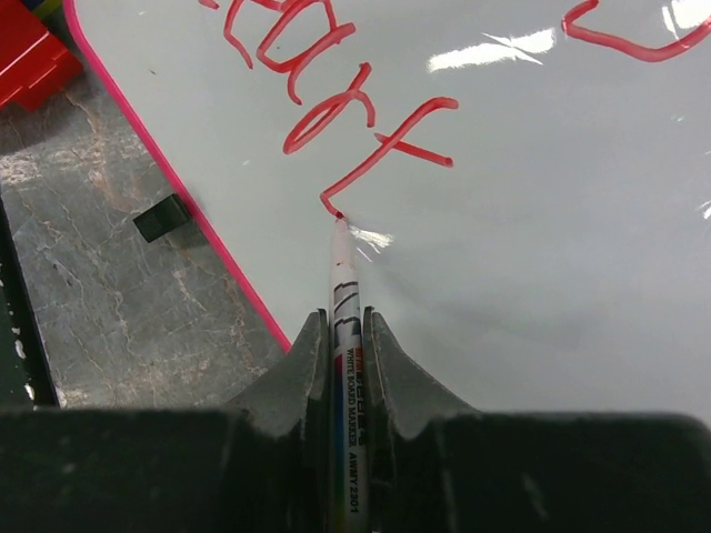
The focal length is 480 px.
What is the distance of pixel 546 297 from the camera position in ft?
0.55

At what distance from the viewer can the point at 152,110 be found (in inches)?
8.03

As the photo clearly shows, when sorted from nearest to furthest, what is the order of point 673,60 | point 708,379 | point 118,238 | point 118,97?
point 673,60 → point 708,379 → point 118,97 → point 118,238

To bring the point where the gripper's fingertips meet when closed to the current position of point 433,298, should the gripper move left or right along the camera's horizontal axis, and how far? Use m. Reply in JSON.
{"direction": "right", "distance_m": 0.032}

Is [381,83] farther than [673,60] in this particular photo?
Yes

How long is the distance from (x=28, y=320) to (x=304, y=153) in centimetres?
16.1

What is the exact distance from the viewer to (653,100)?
0.13 m

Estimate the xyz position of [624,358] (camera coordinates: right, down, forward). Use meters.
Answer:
(0.092, 0.031, 0.163)

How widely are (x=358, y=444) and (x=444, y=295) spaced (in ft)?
0.28

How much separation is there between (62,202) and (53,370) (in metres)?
0.08

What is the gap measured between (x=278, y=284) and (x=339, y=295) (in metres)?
0.07

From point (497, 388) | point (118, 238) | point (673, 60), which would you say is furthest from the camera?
point (118, 238)

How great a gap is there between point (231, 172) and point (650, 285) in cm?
15.9

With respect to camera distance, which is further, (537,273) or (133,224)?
(133,224)

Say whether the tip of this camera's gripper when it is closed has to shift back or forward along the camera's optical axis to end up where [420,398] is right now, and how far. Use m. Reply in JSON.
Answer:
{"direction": "back", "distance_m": 0.068}

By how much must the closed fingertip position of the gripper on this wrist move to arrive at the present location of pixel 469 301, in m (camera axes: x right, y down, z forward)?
(0.044, -0.004, 0.029)

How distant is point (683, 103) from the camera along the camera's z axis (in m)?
0.13

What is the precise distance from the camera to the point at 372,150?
6.75 inches

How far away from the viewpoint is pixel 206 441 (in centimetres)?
3.8

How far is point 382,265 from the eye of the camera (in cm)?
18.8

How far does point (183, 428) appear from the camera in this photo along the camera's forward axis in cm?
3.5

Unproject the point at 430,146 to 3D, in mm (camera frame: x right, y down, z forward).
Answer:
(25, -41, 163)

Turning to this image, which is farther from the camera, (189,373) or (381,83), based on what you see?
(189,373)

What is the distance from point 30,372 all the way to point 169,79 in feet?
0.51

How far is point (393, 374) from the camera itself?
0.09 m

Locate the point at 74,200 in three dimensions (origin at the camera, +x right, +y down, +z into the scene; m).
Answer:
(-0.135, -0.032, 0.230)

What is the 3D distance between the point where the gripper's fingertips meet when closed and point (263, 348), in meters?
0.11
